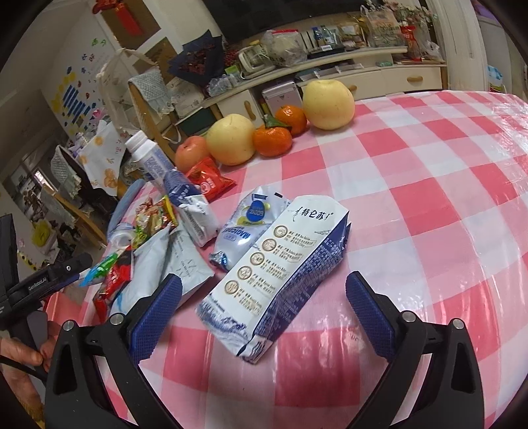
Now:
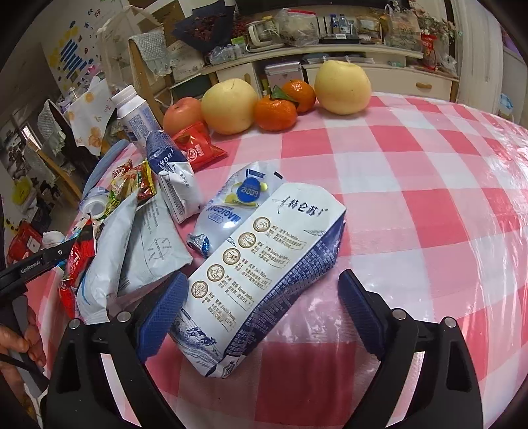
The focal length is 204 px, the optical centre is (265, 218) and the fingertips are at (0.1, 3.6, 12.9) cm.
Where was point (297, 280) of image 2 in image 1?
[311, 270]
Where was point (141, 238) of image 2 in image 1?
[170, 262]
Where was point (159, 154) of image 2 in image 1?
[177, 191]
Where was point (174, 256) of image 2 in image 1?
[198, 272]
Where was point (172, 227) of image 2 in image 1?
[195, 250]
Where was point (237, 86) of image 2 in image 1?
[234, 121]
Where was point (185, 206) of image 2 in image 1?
[204, 231]
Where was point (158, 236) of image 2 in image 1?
[184, 258]
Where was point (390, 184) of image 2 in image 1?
[378, 185]
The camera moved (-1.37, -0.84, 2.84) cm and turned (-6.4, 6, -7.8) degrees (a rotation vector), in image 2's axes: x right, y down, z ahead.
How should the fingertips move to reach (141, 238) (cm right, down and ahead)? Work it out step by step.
Match in image 1: (170, 262)
Lens distortion: too large to triangulate
Depth ≈ 16.2 cm
Right of the camera ≈ -11.5 cm
Down from the camera ≈ 1.8 cm
Offset = (right, down, depth) - fingertips = (-11.5, 1.8, 16.2) - (0.1, 3.6, 12.9) = (-11.6, -1.8, 3.3) cm
Between the fingers? no
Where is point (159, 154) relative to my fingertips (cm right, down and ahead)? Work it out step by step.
Match in image 1: (177, 191)
Lens distortion: too large to triangulate
Depth ≈ 15.6 cm
Right of the camera ≈ -9.4 cm
Down from the camera ≈ -5.6 cm
Offset = (right, down, depth) - fingertips = (-9.4, -5.6, 15.6) - (0.1, 3.6, 12.9) = (-9.5, -9.2, 2.7) cm
Between the fingers? no
